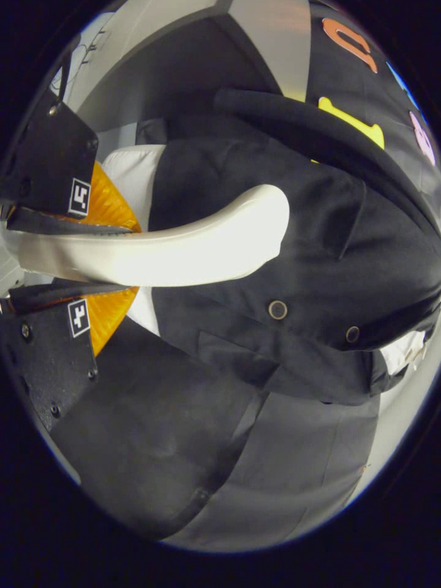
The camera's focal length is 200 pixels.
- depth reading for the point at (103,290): 8.7 centimetres
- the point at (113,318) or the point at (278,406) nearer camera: The point at (113,318)
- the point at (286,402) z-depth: 53.9 centimetres
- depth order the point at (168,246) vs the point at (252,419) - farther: The point at (252,419)
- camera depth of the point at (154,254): 10.8 centimetres
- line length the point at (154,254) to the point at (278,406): 62.8 centimetres
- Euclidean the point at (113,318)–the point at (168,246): 5.8 centimetres
